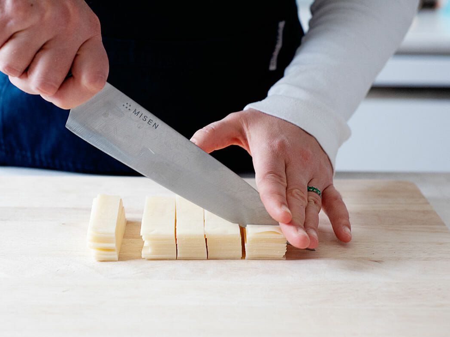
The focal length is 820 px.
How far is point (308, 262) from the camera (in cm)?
59.9
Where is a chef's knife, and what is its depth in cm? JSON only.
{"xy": [164, 156], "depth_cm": 61.0}
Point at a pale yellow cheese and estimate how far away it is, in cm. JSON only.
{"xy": [106, 227], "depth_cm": 60.0}
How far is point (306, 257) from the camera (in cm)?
60.6
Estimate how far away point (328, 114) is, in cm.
67.7
